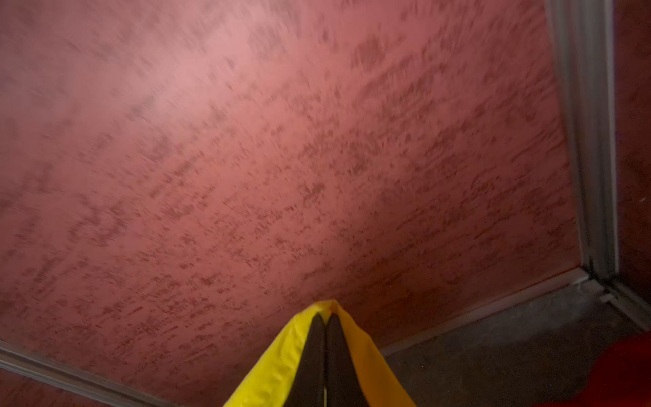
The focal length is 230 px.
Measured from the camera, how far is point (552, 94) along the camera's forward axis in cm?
30.7

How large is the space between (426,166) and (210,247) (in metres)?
0.380

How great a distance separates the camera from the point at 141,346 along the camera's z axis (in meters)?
0.546

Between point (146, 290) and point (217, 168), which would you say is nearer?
point (217, 168)

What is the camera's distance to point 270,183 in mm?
347

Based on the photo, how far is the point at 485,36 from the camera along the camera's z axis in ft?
0.899

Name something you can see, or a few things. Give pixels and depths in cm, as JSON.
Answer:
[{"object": "textured dark red wall", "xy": [247, 158], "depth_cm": 32.6}]

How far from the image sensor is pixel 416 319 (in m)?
0.543

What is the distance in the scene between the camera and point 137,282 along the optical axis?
43.4cm

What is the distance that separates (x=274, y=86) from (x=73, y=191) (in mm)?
337

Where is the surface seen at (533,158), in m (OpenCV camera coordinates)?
(0.331, -0.058, 0.355)

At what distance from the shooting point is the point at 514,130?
332mm

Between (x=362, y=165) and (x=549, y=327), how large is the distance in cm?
47.7

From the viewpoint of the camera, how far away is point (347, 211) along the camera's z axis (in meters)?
0.381

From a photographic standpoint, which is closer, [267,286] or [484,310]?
[267,286]

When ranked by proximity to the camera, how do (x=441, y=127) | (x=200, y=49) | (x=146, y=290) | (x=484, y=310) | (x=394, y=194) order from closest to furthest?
(x=200, y=49) → (x=441, y=127) → (x=394, y=194) → (x=146, y=290) → (x=484, y=310)

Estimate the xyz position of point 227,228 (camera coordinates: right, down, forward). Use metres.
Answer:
(-0.157, 0.047, 0.381)

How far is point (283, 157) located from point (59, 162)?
12.18 inches
